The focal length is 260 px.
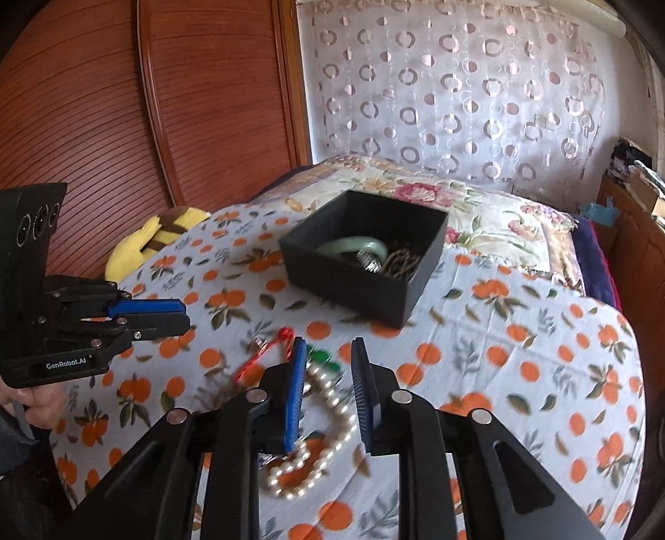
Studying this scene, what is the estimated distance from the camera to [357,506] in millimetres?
110

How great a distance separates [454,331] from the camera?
0.207 m

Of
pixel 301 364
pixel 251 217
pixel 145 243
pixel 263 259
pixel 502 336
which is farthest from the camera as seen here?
pixel 145 243

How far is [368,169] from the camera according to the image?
127.2 centimetres

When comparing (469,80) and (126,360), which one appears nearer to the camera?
(126,360)

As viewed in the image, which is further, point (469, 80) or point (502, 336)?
point (469, 80)

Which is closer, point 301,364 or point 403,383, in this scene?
point 301,364

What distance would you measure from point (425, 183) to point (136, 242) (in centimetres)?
116.5

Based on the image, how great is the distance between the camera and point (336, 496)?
0.384ft

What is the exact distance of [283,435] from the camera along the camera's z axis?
0.204ft

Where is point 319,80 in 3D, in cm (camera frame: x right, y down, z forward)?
(-10.3, -160.8, 180.7)

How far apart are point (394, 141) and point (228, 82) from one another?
143.4 cm

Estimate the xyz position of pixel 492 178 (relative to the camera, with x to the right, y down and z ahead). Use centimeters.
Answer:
(120.6, -70.6, 164.4)

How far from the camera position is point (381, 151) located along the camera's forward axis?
199.2 cm

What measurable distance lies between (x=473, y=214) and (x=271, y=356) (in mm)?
974

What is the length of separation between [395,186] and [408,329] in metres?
1.044

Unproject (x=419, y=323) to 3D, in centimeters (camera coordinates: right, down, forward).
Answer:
(7.7, 4.6, 21.9)

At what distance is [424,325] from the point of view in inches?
8.52

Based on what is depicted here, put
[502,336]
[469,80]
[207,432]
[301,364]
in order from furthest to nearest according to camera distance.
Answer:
[469,80], [502,336], [301,364], [207,432]

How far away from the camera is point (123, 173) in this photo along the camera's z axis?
0.613 meters

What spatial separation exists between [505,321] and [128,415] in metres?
0.360

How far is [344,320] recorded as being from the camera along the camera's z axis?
0.757 feet

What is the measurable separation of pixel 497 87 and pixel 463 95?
0.907 feet
